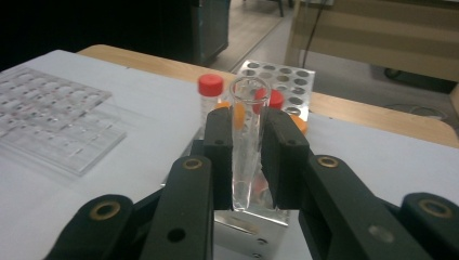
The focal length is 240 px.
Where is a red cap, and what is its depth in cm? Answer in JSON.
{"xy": [211, 80], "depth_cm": 19.0}
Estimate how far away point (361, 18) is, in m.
1.24
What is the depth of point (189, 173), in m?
0.07
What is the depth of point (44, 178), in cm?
27.5
